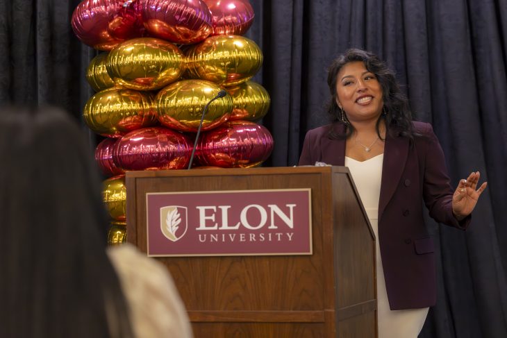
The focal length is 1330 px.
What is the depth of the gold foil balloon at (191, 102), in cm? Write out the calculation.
Edges: (155, 105), (233, 105)
Real size ≈ 38.0 cm
Size in the image = 233 − 155 = 78 px
Depth = focal length × real size / size in the image = 1330 × 38.0 / 78 = 647.9 cm
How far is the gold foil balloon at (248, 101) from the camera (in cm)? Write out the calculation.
Edges: (228, 94), (269, 94)
Real size ≈ 21.7 cm
Size in the image = 269 − 228 = 41 px
Depth = focal length × real size / size in the image = 1330 × 21.7 / 41 = 703.9 cm
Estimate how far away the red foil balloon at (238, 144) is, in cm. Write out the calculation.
Edges: (197, 144), (273, 144)
Real size ≈ 39.0 cm
Size in the image = 273 − 197 = 76 px
Depth = focal length × real size / size in the image = 1330 × 39.0 / 76 = 682.5 cm
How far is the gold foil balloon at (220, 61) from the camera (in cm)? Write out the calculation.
Edges: (186, 60), (262, 60)
Real size ≈ 38.7 cm
Size in the image = 262 − 186 = 76 px
Depth = focal length × real size / size in the image = 1330 × 38.7 / 76 = 677.3 cm
